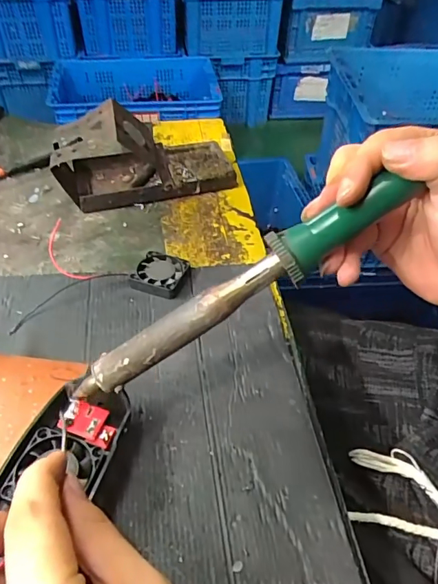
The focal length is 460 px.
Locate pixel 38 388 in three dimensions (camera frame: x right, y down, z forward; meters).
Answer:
(-0.113, 0.060, 0.289)

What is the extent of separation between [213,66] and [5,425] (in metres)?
1.76

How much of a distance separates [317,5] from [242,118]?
51.1 cm

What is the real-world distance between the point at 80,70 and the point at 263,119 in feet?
2.58

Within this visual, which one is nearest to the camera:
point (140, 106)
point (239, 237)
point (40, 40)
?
point (239, 237)

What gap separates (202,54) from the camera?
1752 mm

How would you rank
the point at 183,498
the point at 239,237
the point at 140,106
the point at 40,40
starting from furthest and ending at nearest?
the point at 40,40 > the point at 140,106 > the point at 239,237 > the point at 183,498

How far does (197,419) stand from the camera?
11.91 inches

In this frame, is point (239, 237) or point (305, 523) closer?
point (305, 523)

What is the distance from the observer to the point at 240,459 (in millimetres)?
284

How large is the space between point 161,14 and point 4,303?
1630mm

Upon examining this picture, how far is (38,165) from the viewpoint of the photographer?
0.50 metres

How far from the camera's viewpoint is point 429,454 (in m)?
0.36

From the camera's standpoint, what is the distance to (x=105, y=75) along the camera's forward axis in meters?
1.74

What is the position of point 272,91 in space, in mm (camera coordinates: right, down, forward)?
(222, -834, 1930)

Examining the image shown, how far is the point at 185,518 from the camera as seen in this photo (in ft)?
0.85

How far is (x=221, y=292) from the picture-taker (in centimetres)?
25.2

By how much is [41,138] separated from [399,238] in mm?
432

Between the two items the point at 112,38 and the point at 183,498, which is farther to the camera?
the point at 112,38

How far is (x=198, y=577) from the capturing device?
0.24m

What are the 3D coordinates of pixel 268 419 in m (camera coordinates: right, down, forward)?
(0.032, 0.084, 0.304)

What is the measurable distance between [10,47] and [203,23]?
69.8 centimetres
